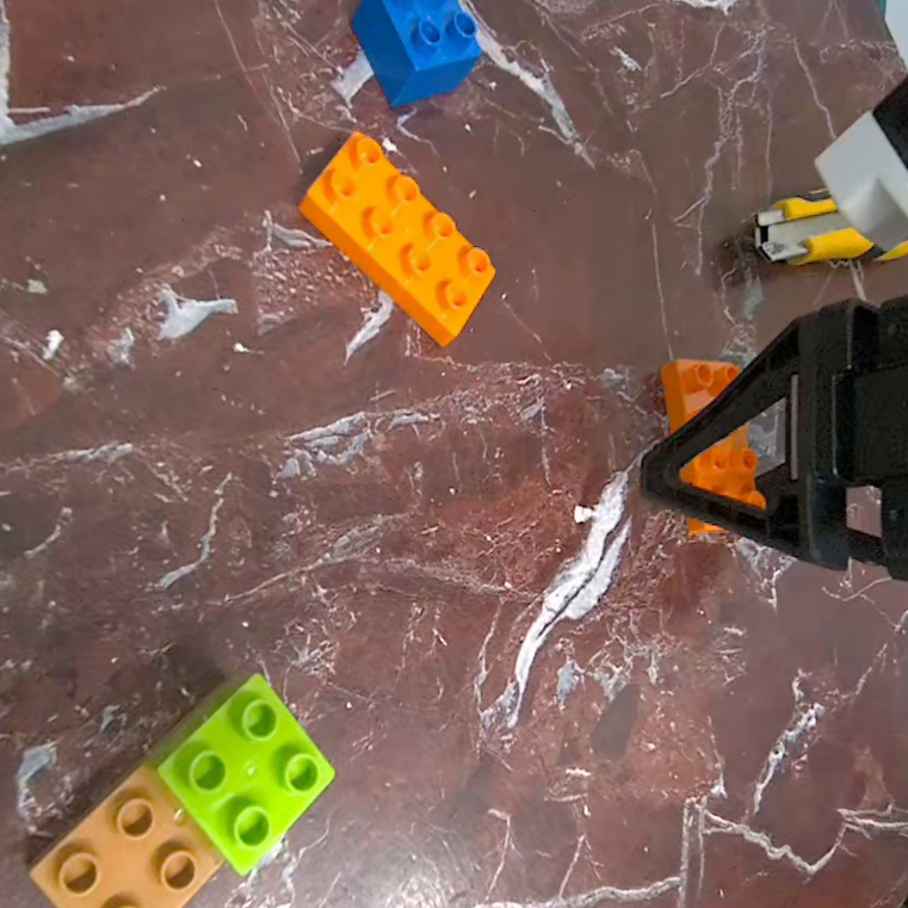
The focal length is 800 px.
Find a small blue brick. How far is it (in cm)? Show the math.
Pixel: (413, 28)
Endpoints: (367, 56), (464, 10)
Apparent size = √((464 - 367)² + (56 - 10)²) = 107 px
Real size ≈ 3.6 cm
Depth = focal length · real size / apparent size = 800 · 3.6 / 107 = 26.9 cm
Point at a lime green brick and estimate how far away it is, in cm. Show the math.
Pixel: (246, 768)
Endpoints: (198, 709), (290, 825)
Apparent size = √((290 - 198)² + (825 - 709)²) = 148 px
Real size ≈ 3.4 cm
Depth = focal length · real size / apparent size = 800 · 3.4 / 148 = 18.4 cm
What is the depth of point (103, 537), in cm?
21.4
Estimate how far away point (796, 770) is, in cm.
31.6
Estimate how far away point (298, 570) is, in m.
0.237
